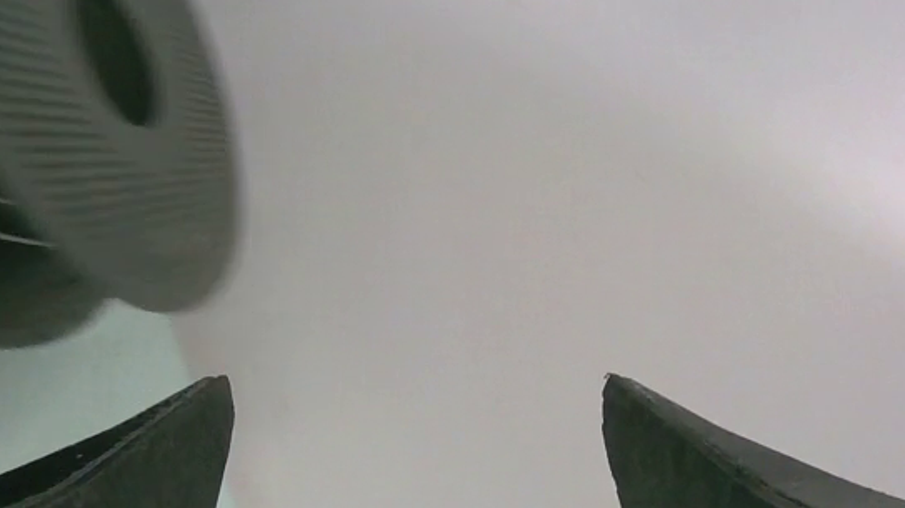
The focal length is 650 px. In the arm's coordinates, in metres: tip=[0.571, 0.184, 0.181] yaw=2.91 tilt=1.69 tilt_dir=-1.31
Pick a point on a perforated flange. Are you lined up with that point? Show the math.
Perforated flange: at (54, 20)
Where the gripper would land, going straight down: (20, 482)
Error right in the picture ~ -0.111 m (measured in the arm's xy plane; from this camera angle, the point appears right of the landing spot)
Error up in the picture ~ 0.096 m
Picture right, in the arm's axes = (cos(yaw), sin(yaw)) = (cos(2.91), sin(2.91)) = (-0.973, 0.230)
Picture up, in the arm's axes = (-sin(yaw), cos(yaw)) = (-0.230, -0.973)
Move = error right * picture right + error up * picture up = -0.111 * (-0.973, 0.230) + 0.096 * (-0.230, -0.973) = (0.086, -0.119) m
New position = tip + move = (0.571, 0.184) + (0.086, -0.119) = (0.657, 0.065) m
Length of the move = sqrt(0.086**2 + (-0.119)**2) = 0.147 m
Lined up (within 0.02 m)? 0.147 >= 0.02, so no
